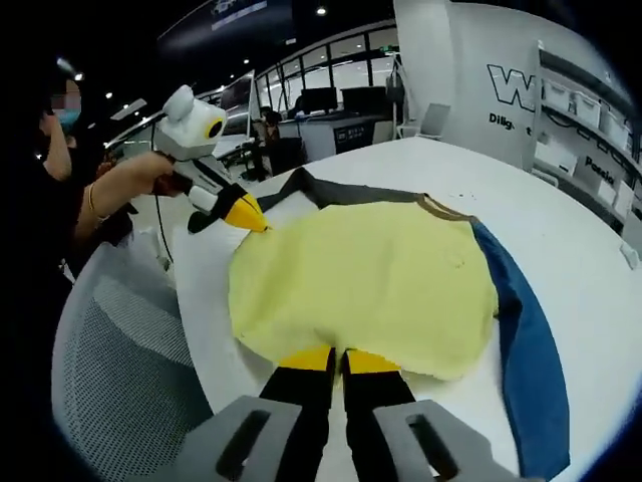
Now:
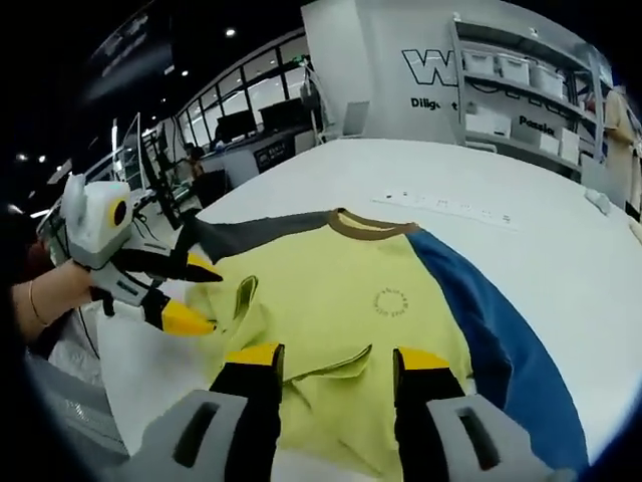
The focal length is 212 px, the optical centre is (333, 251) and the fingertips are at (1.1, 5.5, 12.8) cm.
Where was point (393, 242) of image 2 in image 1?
[460, 224]
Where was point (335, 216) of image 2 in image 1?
[422, 198]
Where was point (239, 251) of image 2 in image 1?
[345, 203]
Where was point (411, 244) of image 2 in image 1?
[472, 229]
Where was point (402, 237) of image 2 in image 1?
[467, 223]
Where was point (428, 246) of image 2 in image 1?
[483, 233]
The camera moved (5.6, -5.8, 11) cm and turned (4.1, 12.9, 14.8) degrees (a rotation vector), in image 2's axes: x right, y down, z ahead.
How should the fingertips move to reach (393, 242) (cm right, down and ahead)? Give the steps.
Same point in image 1: (460, 224)
Lens distortion: too large to triangulate
Depth by eye ≈ 26.0 cm
Right of the camera ≈ 7.7 cm
Down from the camera ≈ -1.1 cm
Offset = (right, down, depth) - fingertips = (7.7, -1.1, 26.0) - (1.1, 5.5, 12.8) = (6.6, -6.6, 13.2) cm
Between the fingers? no
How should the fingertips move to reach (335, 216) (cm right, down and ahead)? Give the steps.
Same point in image 1: (422, 198)
Lens distortion: too large to triangulate
Depth by eye ≈ 33.3 cm
Right of the camera = (x - centre x) × depth / focal length = (335 - 333) × 33.3 / 212 = 0.3 cm
Down from the camera = (y - centre y) × depth / focal length = (216 - 251) × 33.3 / 212 = -5.5 cm
Offset = (right, down, depth) - fingertips = (0.3, -5.5, 33.3) - (1.1, 5.5, 12.8) = (-0.8, -11.0, 20.5) cm
Between the fingers? no
